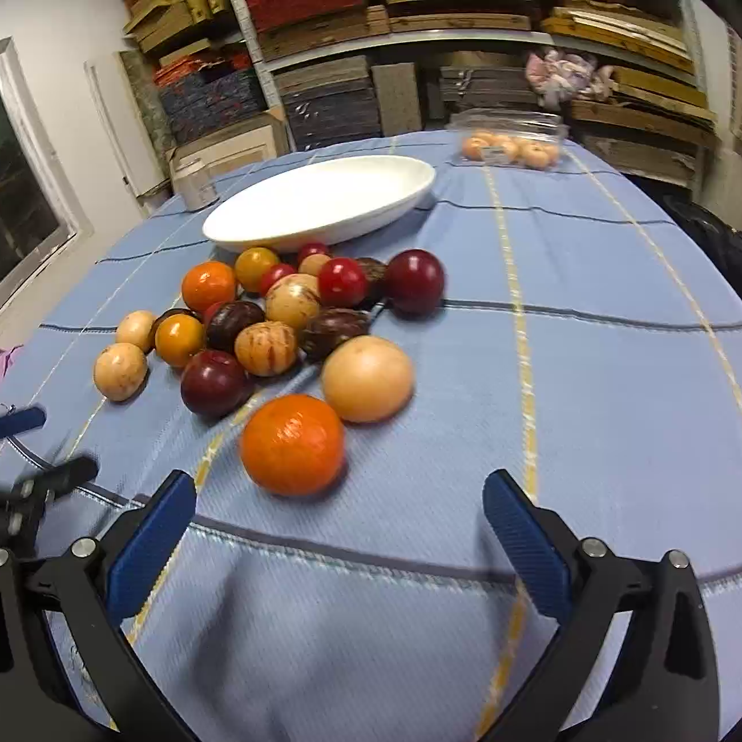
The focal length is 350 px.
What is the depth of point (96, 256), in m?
1.203
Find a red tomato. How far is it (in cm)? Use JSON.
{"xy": [342, 279], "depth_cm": 20.0}
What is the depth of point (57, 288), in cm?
105.7
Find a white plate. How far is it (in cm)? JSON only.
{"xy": [332, 202], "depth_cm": 38.4}
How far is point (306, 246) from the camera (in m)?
0.271
